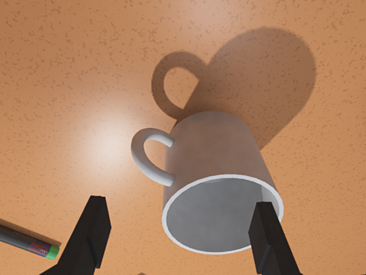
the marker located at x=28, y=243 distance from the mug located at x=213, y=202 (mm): 239
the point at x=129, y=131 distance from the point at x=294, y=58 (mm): 160
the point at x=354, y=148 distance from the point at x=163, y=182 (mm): 212
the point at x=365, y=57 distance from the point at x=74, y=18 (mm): 235
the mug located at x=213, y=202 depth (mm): 265
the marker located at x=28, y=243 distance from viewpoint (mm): 325
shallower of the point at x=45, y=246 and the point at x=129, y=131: point at x=129, y=131
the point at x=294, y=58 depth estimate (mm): 217
